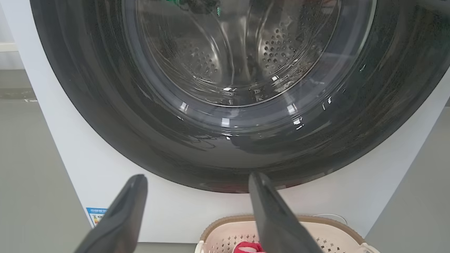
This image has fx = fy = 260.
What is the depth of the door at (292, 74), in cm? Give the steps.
Actual size ≈ 46.2 cm
Opposite edges: (55, 74), (443, 74)
Size in pixels = 443 - 55 = 388 px
Depth = focal length * actual size / size in pixels = 260 * 46.2 / 388 = 31.0 cm
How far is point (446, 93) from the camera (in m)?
0.34
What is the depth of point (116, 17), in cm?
31.3
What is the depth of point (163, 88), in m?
0.38
